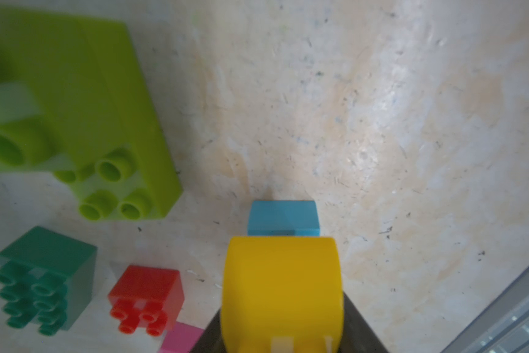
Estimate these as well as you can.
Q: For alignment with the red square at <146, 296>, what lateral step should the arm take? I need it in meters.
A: Left: 0.076 m.
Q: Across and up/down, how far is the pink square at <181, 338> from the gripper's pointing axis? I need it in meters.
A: Left: 0.076 m and down: 0.081 m.
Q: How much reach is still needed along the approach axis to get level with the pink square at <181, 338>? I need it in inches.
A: Approx. 1.0 in.
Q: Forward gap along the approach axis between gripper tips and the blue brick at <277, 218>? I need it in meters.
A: Approx. 0.011 m.
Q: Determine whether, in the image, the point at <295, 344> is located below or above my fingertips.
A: Below.
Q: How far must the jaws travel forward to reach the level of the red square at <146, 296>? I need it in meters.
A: Approx. 0.013 m.
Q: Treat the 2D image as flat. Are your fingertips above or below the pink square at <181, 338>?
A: Above.
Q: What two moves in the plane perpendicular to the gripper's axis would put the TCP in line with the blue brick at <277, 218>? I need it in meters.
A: Left: 0.002 m and up: 0.034 m.
